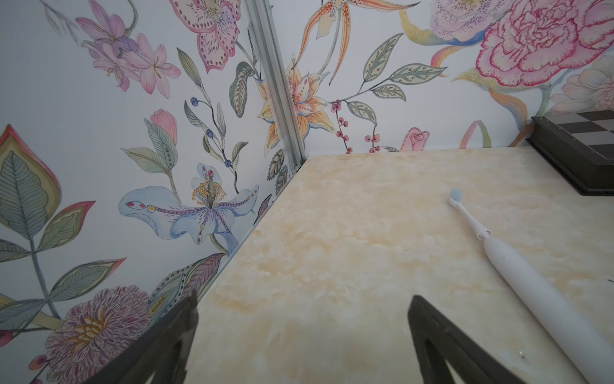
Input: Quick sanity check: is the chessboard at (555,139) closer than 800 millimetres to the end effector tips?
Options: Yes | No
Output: Yes
